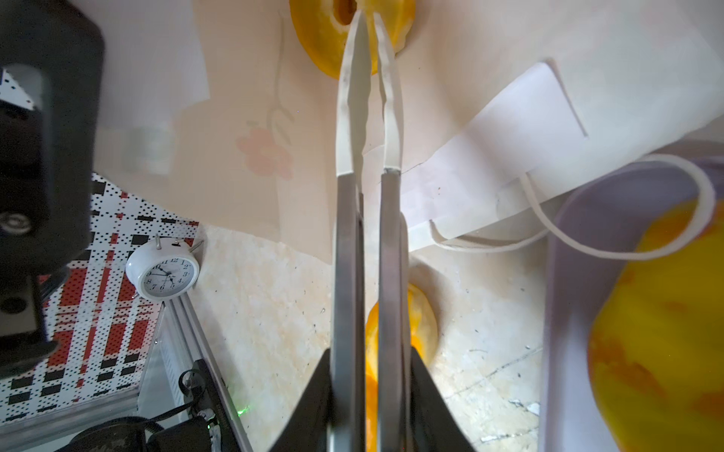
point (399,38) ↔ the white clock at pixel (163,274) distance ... 17.4 in
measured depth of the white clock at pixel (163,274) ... 15.2 in
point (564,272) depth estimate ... 5.1 in
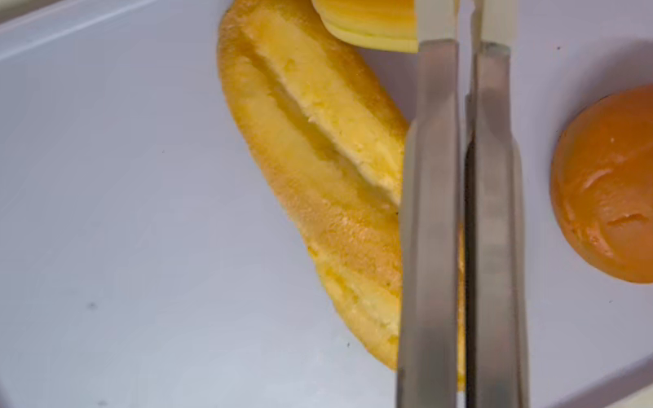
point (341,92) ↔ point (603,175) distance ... 4.7 in
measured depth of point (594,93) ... 10.0 in
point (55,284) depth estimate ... 11.3 in
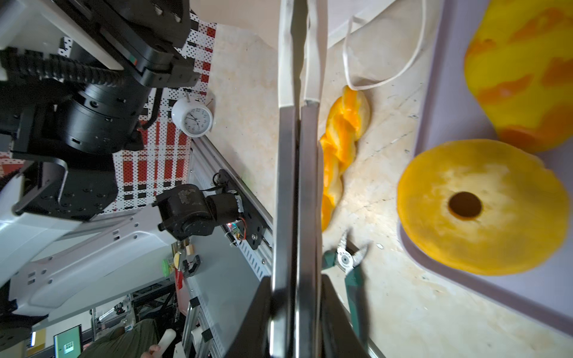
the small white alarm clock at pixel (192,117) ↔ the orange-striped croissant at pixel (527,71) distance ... 21.1 in
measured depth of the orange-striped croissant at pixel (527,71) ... 4.8 in
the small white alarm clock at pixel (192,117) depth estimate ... 19.3 in
